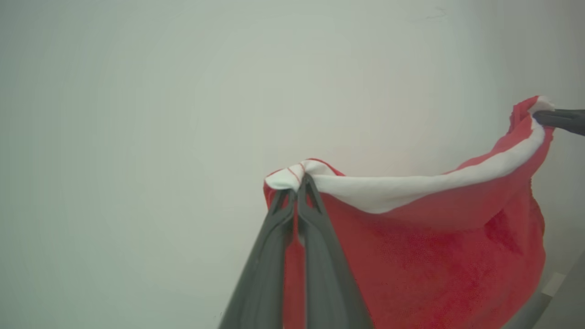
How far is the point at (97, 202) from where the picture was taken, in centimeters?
Its depth is about 21.3 cm.
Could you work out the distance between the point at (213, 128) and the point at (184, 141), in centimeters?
4.0 cm
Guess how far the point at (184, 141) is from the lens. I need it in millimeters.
I'd say 253 mm.
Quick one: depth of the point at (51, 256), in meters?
Its depth is about 0.200 m.
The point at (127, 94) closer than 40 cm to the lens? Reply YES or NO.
YES
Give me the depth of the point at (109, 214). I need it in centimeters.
About 21.6 cm.
